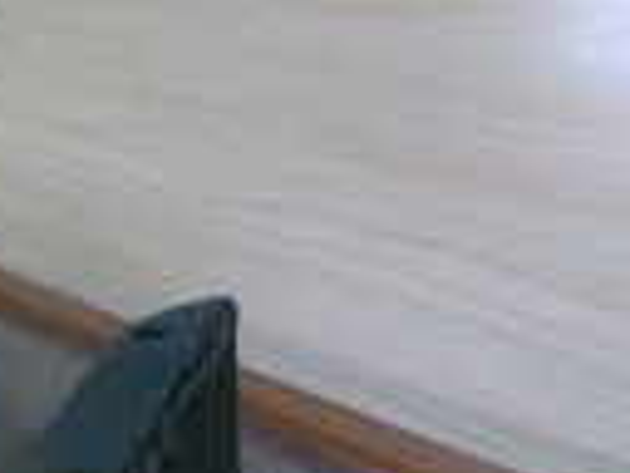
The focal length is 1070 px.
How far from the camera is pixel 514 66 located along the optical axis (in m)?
0.429

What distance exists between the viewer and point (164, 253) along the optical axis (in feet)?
1.424

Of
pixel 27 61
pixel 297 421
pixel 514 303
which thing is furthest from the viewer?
pixel 27 61

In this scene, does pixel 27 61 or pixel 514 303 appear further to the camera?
pixel 27 61

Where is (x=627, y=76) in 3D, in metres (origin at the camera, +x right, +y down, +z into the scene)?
(0.118, -0.060, 0.400)

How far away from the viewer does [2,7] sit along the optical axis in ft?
2.128

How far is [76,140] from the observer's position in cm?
51.9

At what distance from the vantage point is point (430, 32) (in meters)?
0.467

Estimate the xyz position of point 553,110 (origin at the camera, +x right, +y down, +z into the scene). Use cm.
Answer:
(9.1, -4.7, 40.2)

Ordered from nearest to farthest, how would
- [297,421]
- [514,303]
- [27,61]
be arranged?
[297,421] → [514,303] → [27,61]

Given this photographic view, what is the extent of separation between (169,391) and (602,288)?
272 millimetres

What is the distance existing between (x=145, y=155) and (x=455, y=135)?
14.9 centimetres

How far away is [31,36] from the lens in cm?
60.8

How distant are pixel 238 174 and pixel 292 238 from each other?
0.176 ft

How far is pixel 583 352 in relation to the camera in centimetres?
32.1

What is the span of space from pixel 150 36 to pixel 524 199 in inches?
10.07

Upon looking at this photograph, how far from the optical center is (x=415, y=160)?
1.357ft

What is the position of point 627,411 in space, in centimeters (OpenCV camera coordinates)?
(9.1, 5.1, 30.1)

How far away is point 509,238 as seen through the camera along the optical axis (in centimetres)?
36.6

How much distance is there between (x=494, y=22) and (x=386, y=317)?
158 mm

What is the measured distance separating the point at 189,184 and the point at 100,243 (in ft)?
0.144

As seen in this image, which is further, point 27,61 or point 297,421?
point 27,61
